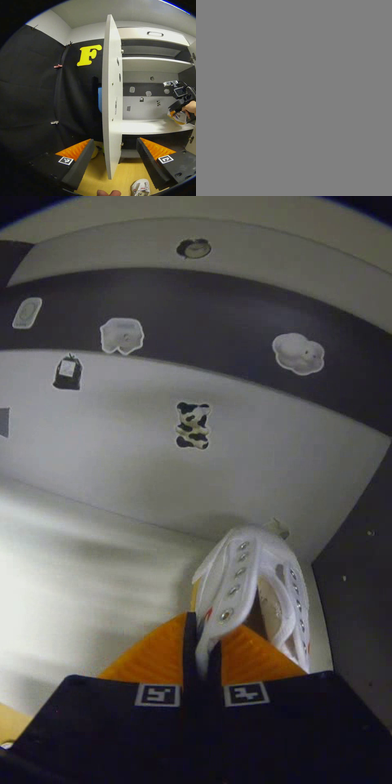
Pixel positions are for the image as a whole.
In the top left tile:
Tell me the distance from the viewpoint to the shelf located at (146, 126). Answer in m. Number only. 0.437
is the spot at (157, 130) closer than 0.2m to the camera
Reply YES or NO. NO
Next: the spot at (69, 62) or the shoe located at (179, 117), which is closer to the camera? shoe located at (179, 117)
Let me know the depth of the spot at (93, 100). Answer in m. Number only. 0.905
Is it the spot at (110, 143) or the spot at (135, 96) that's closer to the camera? spot at (110, 143)
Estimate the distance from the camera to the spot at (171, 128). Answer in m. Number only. 0.325
